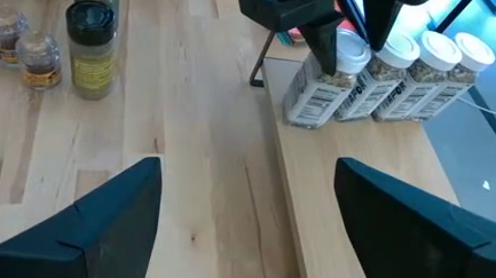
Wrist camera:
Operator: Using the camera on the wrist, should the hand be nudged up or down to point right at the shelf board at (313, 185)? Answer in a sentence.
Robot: In my own camera frame, to point at the shelf board at (313, 185) I have to go down.
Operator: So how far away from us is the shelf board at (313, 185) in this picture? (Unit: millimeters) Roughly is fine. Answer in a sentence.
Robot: Along the camera's viewing axis, the shelf board at (313, 185) is 362 mm out.
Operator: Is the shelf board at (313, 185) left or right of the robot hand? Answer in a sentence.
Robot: The shelf board at (313, 185) is positioned to the gripper's right.
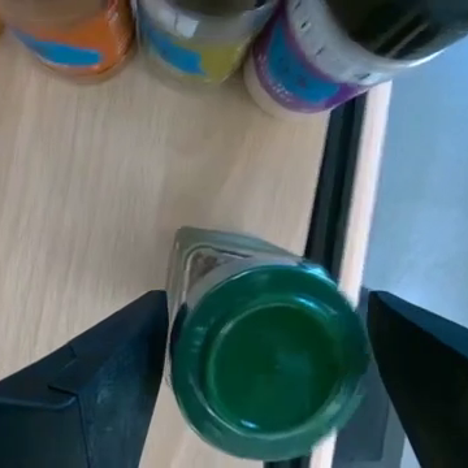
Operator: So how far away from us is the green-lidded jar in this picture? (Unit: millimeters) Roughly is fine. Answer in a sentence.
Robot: Along the camera's viewing axis, the green-lidded jar is 88 mm out.
